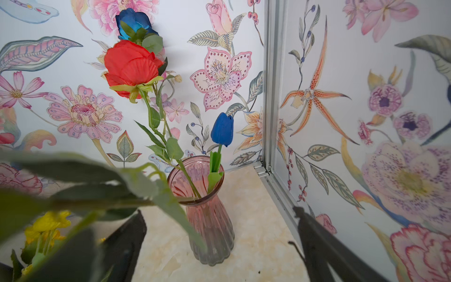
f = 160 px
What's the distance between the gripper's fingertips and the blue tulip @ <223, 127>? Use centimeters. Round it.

14

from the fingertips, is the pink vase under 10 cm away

no

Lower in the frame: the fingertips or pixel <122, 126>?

the fingertips

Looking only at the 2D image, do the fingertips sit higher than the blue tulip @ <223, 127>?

no

